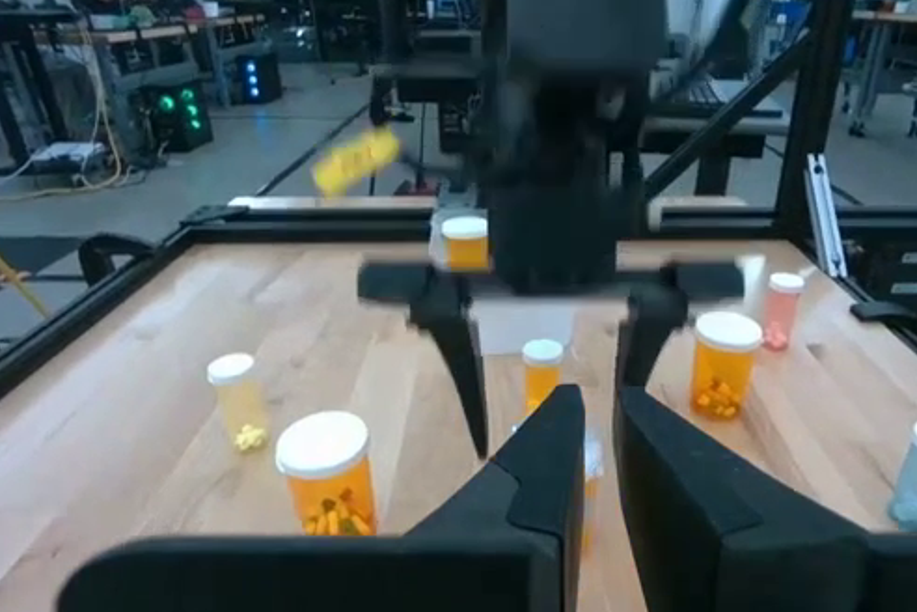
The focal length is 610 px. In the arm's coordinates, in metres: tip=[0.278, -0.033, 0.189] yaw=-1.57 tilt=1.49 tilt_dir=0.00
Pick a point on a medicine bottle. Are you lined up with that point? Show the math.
Medicine bottle: pixel (232, 370)
Where the gripper would land if lowered straight down: below the image
Offset right in the image ~ -0.201 m
Offset up in the image ~ 0.225 m
Image right, in the arm's axes = (cos(yaw), sin(yaw)) = (cos(-1.57), sin(-1.57)) = (0.001, -1.000)
Image up, in the arm's axes = (-sin(yaw), cos(yaw)) = (1.000, 0.001)
Move = offset right * image right + offset up * image up = -0.201 * (0.001, -1.000) + 0.225 * (1.000, 0.001) = (0.225, 0.201) m
Goal = tip + move = (0.278, -0.033) + (0.225, 0.201) = (0.503, 0.168) m
Length of the move = sqrt(0.225**2 + 0.201**2) = 0.302 m
Lined up (within 0.02 m)? 0.302 >= 0.02, so no
